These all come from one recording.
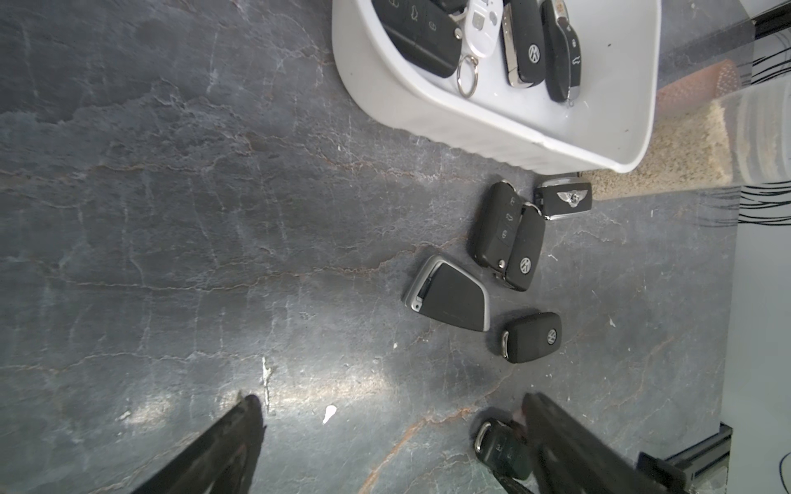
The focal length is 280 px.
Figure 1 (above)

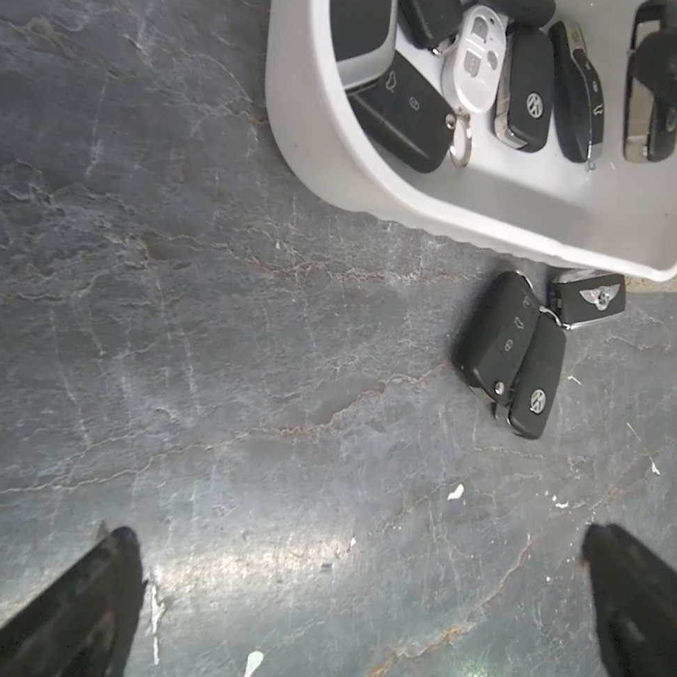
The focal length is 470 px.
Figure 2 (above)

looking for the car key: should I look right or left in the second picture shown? right
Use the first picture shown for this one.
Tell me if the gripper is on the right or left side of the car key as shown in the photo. left
